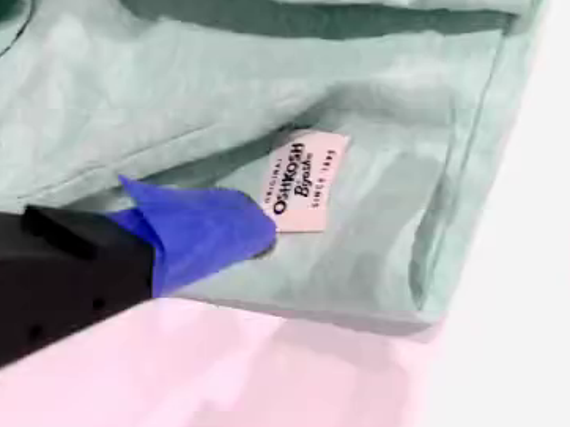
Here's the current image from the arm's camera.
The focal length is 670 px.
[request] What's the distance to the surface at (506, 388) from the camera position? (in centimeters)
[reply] 11.7 cm
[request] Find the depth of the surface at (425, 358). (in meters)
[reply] 0.126 m
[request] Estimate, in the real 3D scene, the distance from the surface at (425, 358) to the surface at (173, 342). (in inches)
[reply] 2.5 in
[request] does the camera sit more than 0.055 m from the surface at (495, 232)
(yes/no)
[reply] yes
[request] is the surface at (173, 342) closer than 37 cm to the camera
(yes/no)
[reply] yes
